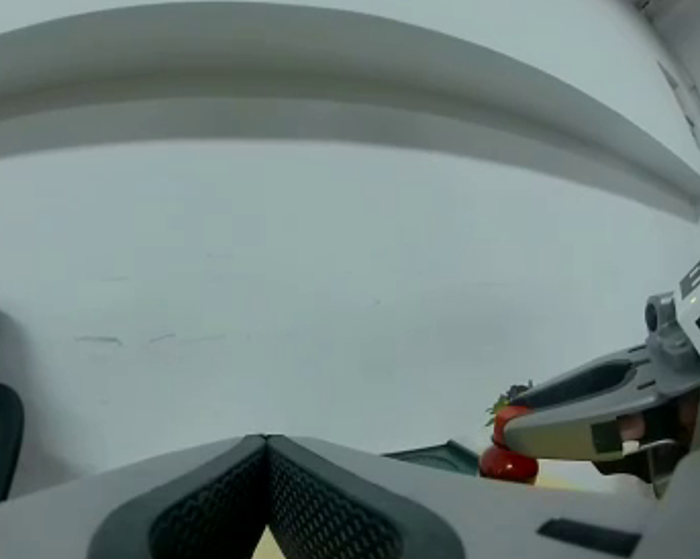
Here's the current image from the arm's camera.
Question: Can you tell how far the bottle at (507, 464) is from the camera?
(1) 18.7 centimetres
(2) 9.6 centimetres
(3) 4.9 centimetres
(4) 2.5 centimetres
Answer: (1) 18.7 centimetres

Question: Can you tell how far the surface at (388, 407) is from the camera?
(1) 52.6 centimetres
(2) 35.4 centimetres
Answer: (1) 52.6 centimetres

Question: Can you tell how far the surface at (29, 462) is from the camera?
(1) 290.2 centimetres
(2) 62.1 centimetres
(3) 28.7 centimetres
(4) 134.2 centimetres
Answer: (3) 28.7 centimetres

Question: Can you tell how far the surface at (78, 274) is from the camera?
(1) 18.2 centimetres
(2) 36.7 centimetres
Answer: (2) 36.7 centimetres

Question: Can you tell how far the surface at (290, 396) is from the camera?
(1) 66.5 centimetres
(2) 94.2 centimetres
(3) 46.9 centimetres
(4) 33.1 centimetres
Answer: (3) 46.9 centimetres

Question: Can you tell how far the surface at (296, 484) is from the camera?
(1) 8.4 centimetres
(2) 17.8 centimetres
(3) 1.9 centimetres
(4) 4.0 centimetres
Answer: (1) 8.4 centimetres

